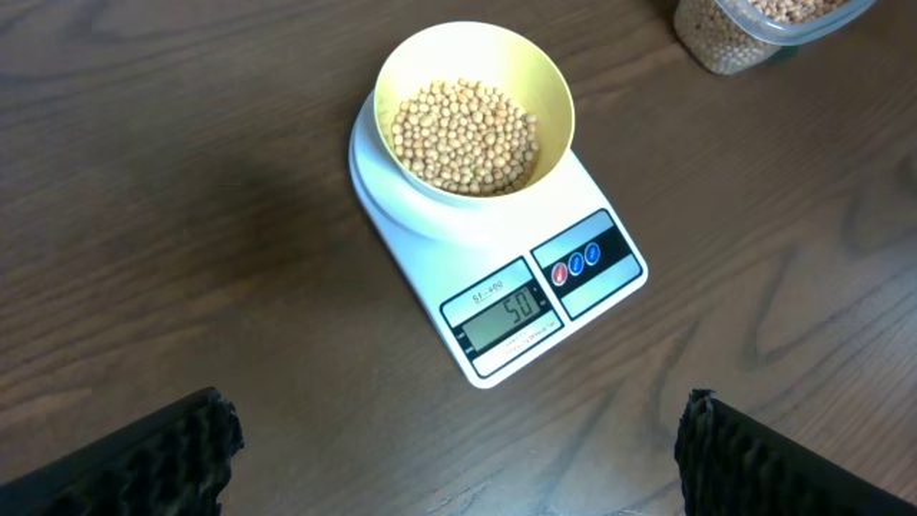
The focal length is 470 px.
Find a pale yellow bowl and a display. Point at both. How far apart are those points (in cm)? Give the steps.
Pale yellow bowl: pixel (456, 50), depth ≈ 30.1 cm
Display: pixel (517, 307), depth ≈ 30.8 cm
Gap in the image plane ≈ 17.1 cm
Depth gap = 30.8 − 30.1 = 0.7 cm
Distance = √(gap in the image plane² + depth gap²) = √(17.1² + 0.7²) = 17.1 cm
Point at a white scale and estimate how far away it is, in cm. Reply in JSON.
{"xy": [517, 265], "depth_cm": 31.3}
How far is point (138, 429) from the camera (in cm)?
7.2
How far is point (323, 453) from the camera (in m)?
0.285
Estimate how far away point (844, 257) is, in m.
0.375
